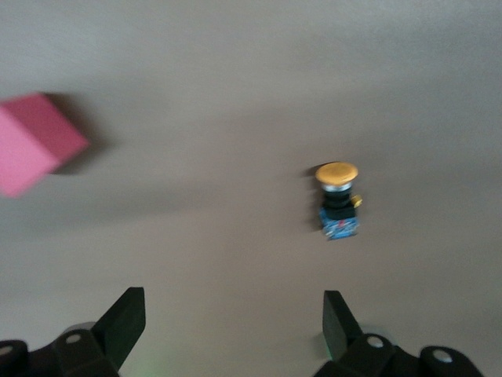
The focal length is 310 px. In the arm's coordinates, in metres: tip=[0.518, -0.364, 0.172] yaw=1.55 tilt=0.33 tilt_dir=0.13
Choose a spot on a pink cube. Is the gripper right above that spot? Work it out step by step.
Pink cube: pixel (39, 139)
Where the gripper would land: (234, 182)
Error right in the image ≈ -0.154 m
Error up in the image ≈ 0.067 m
Image right, in the arm's axes = (cos(yaw), sin(yaw)) = (cos(1.55), sin(1.55)) = (0.021, 1.000)
Image up, in the arm's axes = (-sin(yaw), cos(yaw)) = (-1.000, 0.021)
Move = error right × image right + error up × image up = -0.154 × (0.021, 1.000) + 0.067 × (-1.000, 0.021) = (-0.070, -0.153) m
Target = tip + move = (0.518, -0.364) + (-0.070, -0.153) = (0.448, -0.517) m
Distance to move = √((-0.070)² + (-0.153)²) = 0.168 m
Lined up (within 0.02 m)? 0.168 ≥ 0.02, so no
